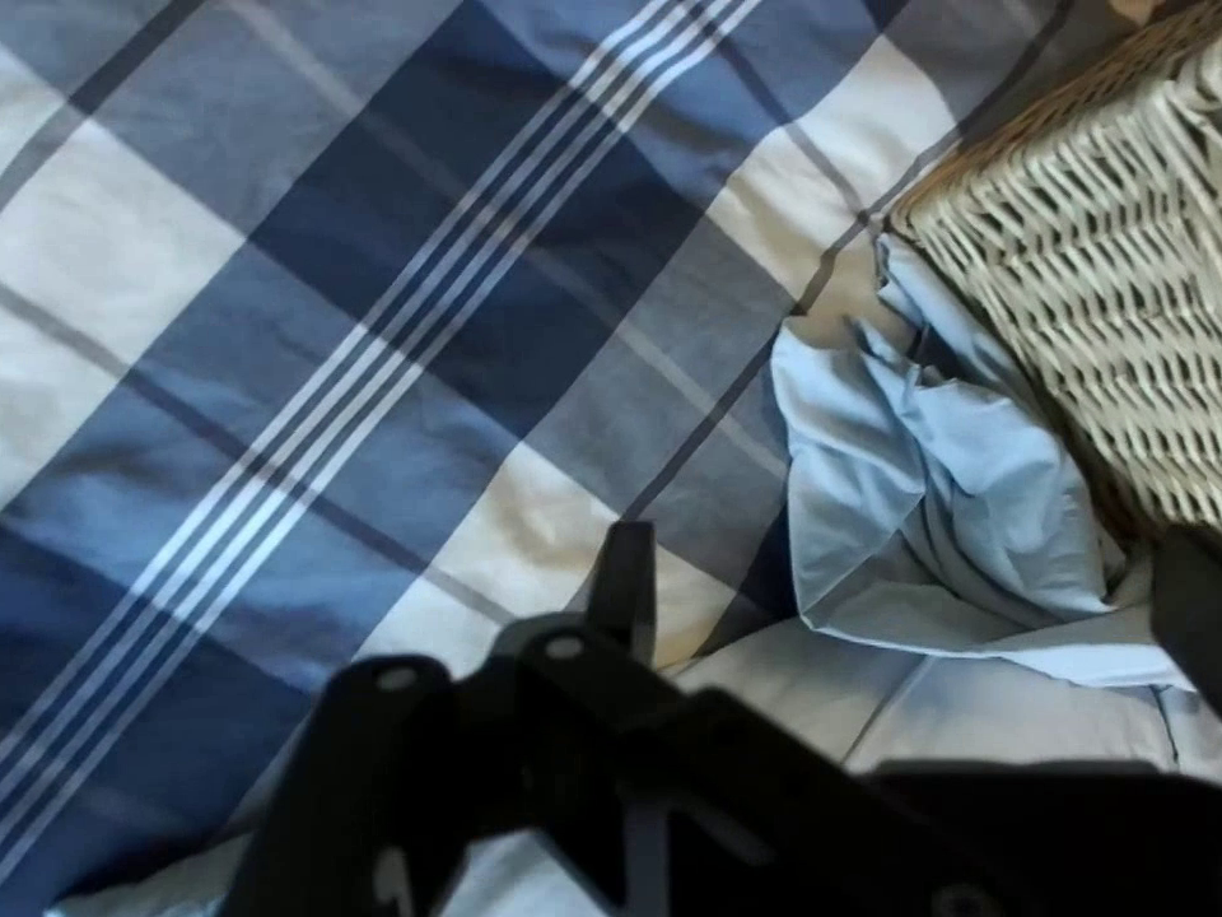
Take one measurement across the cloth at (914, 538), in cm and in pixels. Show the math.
Real span ≈ 17.6 cm
Edges: (802, 613), (1061, 442)
Span in the image = √((1061 − 802)² + (613 − 442)²) = 310 px
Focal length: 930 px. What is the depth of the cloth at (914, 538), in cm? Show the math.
Depth = focal length × real span / span in the image = 930 × 17.6 / 310 = 52.8 cm
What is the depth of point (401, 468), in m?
0.454
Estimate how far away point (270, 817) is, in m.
0.087
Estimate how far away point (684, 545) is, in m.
0.523
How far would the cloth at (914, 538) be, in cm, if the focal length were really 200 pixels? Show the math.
Depth = focal length × real span / span in the image = 200 × 17.6 / 310 = 11.4 cm
